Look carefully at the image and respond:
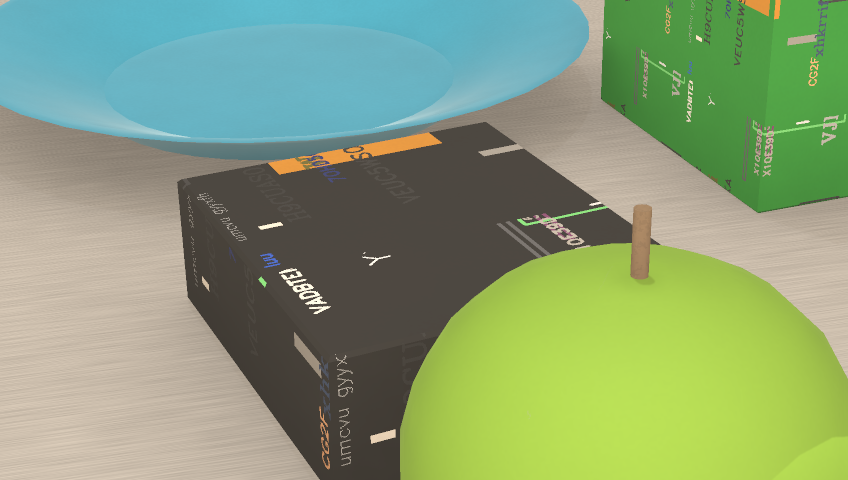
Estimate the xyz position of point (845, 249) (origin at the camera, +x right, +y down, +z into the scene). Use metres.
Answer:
(0.098, 0.002, 0.358)

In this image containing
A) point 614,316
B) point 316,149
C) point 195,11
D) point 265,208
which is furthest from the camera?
point 195,11

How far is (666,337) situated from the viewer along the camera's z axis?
0.199 metres

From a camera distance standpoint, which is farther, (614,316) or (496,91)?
(496,91)

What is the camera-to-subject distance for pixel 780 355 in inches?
7.94

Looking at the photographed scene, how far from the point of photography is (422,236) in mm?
299

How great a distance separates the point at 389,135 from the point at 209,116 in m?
0.055

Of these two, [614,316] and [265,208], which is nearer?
[614,316]

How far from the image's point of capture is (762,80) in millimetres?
363

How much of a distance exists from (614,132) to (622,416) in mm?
240

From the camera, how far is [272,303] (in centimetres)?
28.0

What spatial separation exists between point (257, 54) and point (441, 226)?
0.630 feet

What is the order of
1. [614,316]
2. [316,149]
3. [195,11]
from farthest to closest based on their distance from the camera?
[195,11] → [316,149] → [614,316]

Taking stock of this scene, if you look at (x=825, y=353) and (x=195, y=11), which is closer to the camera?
(x=825, y=353)

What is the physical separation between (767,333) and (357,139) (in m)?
0.213

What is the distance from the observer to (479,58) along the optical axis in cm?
46.1

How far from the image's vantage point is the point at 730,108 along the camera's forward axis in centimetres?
37.9

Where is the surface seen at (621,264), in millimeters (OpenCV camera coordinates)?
(28, 3, 214)

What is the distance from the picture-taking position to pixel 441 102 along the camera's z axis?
1.423 ft

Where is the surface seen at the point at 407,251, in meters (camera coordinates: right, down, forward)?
(-0.003, 0.002, 0.293)

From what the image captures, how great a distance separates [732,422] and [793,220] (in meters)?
0.188

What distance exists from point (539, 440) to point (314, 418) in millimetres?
83

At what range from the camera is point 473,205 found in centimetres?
31.2
